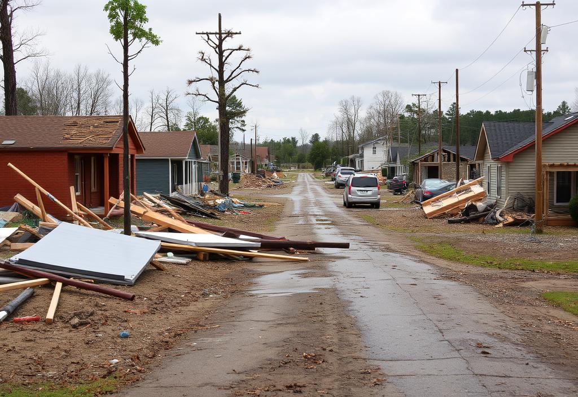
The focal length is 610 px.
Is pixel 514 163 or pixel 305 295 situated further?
pixel 514 163

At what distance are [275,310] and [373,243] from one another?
403 inches

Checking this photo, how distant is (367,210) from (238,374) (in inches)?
1136

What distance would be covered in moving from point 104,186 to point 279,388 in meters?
21.0

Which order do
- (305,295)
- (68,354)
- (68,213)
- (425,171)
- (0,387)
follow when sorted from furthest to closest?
(425,171) > (68,213) > (305,295) > (68,354) > (0,387)

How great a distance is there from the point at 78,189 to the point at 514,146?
20.3 metres

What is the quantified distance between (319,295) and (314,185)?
63.5 m

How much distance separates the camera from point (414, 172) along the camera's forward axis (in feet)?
200

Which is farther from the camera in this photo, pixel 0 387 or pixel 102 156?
pixel 102 156

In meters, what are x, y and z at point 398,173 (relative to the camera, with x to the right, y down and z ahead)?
(14.00, -3.13, 77.31)

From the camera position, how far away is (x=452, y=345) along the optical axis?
275 inches

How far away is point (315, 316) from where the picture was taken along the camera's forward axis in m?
8.62

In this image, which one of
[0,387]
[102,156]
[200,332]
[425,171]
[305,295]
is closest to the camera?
[0,387]

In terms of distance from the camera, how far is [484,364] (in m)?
6.23

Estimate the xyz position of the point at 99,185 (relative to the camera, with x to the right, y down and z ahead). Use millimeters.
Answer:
(-8428, -589, 26906)

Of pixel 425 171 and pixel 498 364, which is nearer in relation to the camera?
pixel 498 364

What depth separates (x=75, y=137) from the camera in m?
23.2

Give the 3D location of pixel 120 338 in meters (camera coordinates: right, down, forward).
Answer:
(-2.08, 1.72, 7.47)

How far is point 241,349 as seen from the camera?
695 cm

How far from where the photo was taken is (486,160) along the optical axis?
3272 cm

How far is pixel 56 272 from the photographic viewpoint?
9.61 m

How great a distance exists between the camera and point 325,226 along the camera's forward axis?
78.3 ft

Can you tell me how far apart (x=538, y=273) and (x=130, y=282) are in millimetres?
8931
